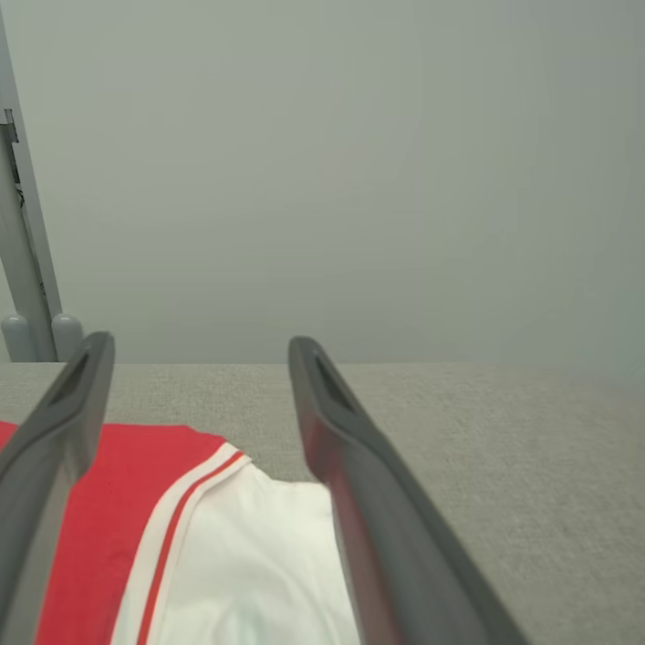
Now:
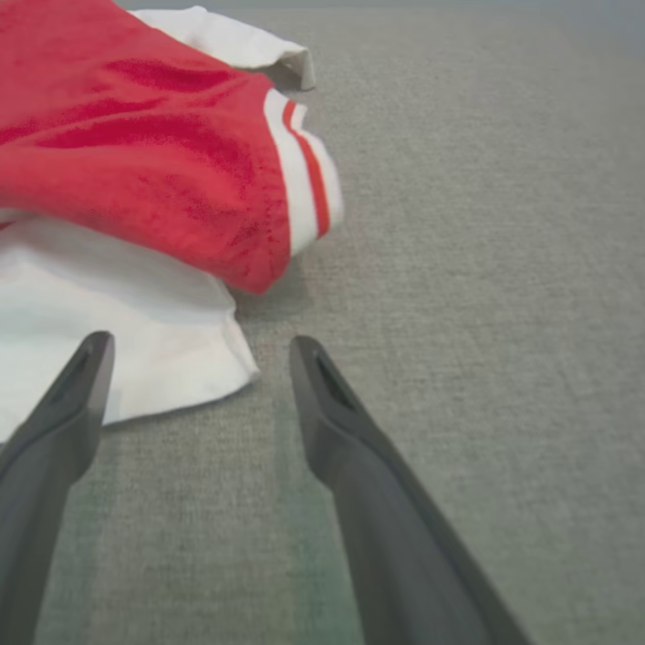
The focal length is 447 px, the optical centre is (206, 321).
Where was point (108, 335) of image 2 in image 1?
moved
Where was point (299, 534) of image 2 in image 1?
out of view
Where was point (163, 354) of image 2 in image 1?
out of view
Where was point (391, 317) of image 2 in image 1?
out of view
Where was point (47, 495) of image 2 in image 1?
on the gripper
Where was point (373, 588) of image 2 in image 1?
on the gripper
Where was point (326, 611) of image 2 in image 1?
out of view
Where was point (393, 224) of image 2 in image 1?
out of view
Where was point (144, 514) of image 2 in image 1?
out of view
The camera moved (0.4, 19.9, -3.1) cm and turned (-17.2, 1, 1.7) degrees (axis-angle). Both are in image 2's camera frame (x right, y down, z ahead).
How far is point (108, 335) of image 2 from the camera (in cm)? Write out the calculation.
In image 1: it moved, so can't triangulate
Estimated depth ≈ 10.0 cm
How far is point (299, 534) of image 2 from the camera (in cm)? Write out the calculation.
In image 1: out of view, so can't triangulate
Estimated depth ≈ 9.9 cm
